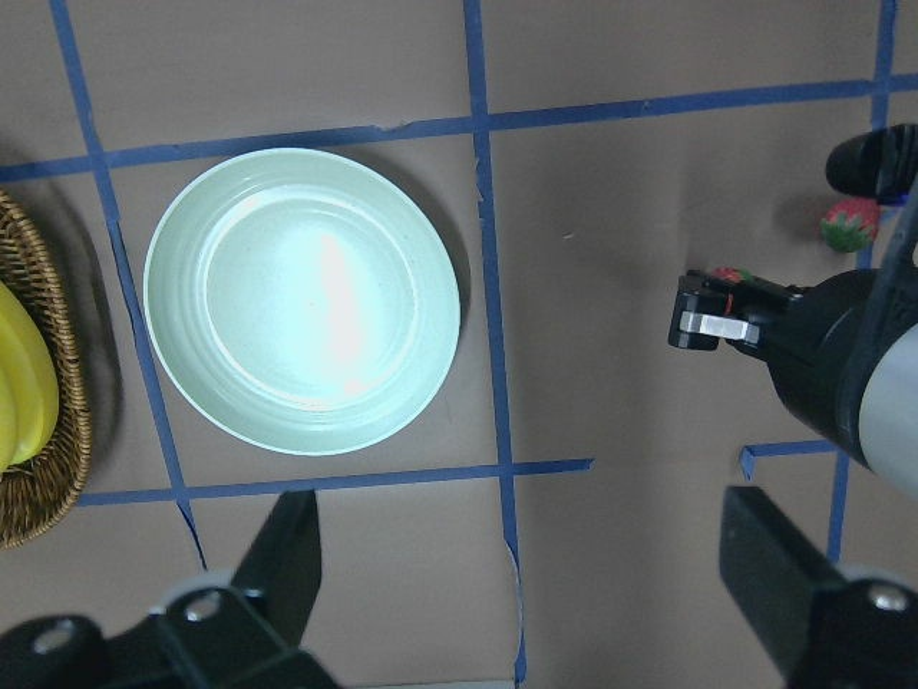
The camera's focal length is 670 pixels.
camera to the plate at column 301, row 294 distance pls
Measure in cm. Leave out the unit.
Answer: 43.5
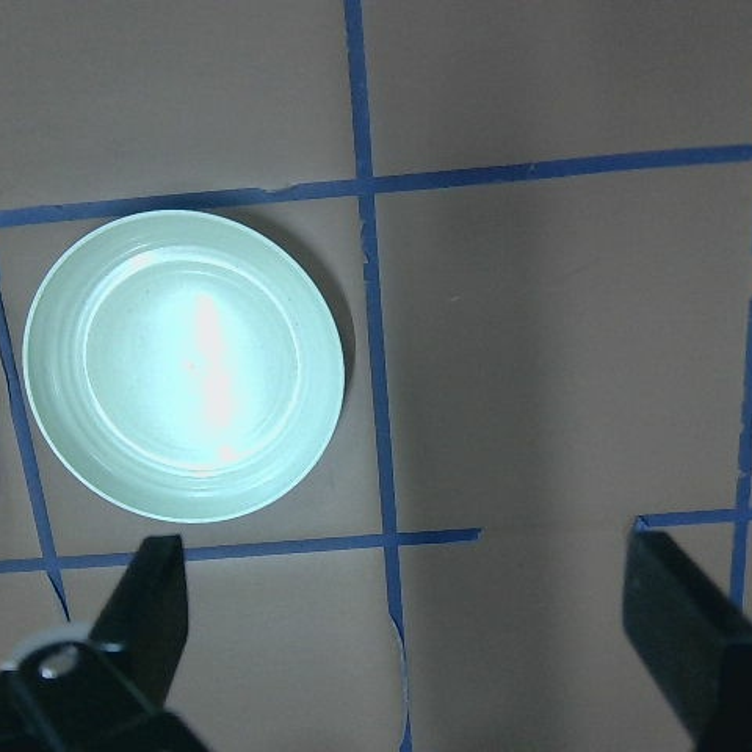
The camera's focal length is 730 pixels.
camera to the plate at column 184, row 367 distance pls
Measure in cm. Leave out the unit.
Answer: 46.8
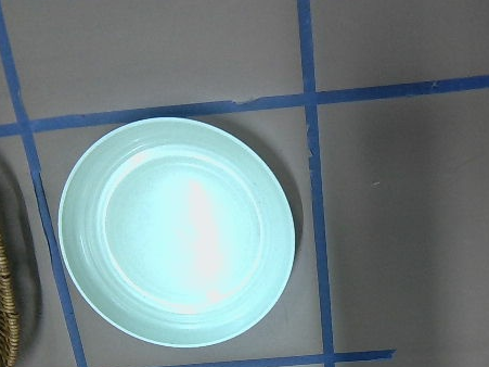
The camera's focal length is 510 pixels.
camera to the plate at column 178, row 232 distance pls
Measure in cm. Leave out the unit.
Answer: 44.1
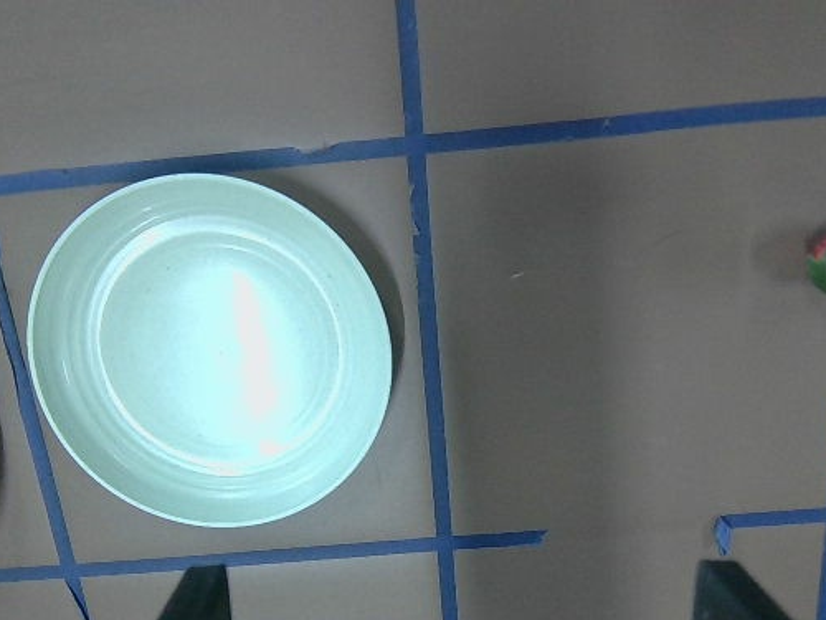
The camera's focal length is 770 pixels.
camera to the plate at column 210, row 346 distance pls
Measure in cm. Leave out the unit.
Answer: 43.6
